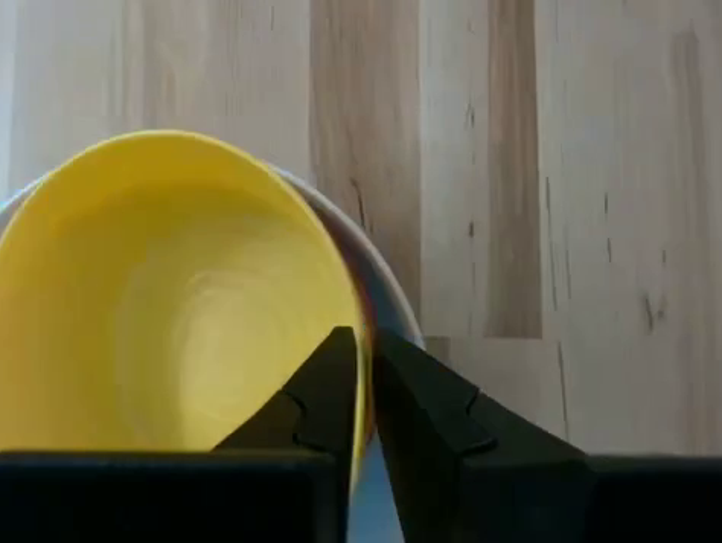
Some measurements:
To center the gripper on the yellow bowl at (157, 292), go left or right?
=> left
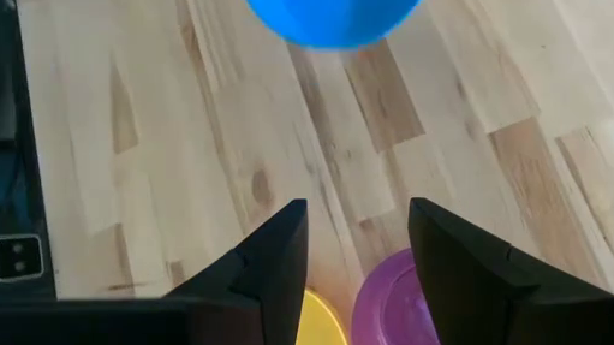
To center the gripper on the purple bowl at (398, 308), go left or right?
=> right
